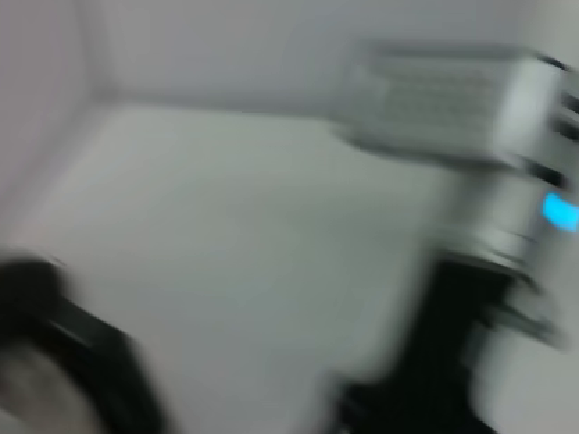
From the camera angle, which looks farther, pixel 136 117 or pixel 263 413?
pixel 136 117

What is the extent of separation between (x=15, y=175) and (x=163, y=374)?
0.284 metres

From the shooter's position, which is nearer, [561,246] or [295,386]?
[295,386]

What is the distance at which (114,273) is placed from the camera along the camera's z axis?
2.120 feet

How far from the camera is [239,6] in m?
0.770

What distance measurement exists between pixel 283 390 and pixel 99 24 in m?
0.436

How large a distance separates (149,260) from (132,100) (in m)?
0.246

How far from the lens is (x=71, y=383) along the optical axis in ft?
1.553

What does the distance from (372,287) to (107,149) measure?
0.988 ft

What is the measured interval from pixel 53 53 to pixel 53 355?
1.380 feet

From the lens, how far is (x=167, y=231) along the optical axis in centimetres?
68.2

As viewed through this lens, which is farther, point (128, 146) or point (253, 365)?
point (128, 146)

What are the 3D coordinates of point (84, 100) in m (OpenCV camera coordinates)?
(-0.202, -0.114, 0.841)

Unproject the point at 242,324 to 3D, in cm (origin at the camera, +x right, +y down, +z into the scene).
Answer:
(-3.3, 7.6, 59.6)

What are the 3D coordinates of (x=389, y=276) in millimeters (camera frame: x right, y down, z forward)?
(75, 44, 628)

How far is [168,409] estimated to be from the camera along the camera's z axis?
541mm

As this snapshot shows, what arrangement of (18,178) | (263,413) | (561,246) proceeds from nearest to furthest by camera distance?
1. (263,413)
2. (561,246)
3. (18,178)

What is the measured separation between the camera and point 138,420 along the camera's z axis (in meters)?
0.473

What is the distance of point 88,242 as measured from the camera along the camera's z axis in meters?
0.678

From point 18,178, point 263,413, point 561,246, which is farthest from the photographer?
point 18,178

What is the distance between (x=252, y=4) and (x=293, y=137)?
0.406ft

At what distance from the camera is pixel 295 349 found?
576 millimetres

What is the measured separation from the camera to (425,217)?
678mm
